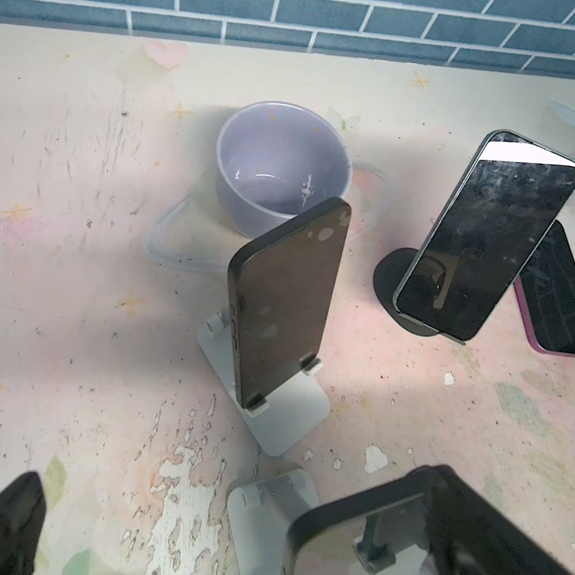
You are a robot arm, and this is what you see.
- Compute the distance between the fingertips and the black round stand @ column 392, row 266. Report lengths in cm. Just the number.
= 33.6
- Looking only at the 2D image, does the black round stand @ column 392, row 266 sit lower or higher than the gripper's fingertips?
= higher
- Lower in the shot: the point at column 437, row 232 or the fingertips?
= the fingertips
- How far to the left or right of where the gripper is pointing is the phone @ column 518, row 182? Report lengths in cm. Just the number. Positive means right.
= +21.3
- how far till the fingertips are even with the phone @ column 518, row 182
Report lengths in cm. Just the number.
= 21.2
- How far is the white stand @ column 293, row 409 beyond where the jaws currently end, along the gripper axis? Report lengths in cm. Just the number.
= 16.3
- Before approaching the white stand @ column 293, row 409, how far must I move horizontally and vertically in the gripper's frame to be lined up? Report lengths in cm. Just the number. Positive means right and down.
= +5.2, +14.6
